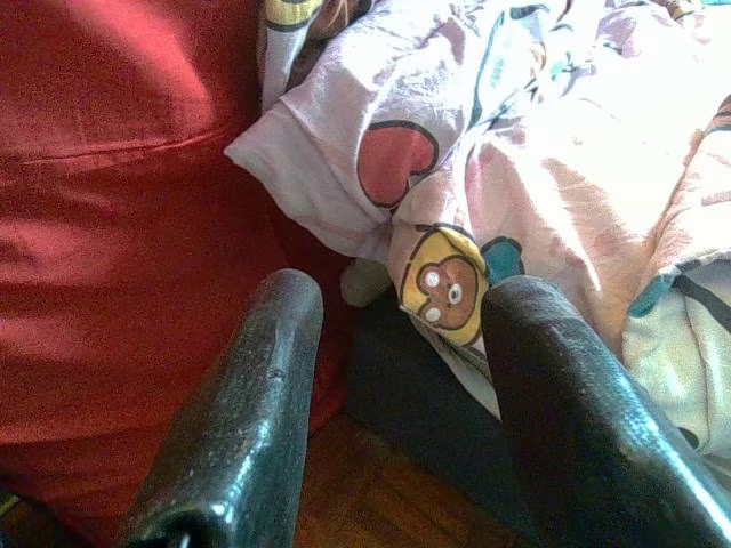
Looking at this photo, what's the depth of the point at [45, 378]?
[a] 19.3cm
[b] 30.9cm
b
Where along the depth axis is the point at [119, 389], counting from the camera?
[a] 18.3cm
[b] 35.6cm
b
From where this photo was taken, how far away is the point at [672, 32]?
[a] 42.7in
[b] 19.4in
b
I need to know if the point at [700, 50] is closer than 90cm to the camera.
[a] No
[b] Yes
b
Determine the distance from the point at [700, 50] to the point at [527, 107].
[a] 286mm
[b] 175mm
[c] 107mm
a
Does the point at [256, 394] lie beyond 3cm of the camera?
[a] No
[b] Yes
b
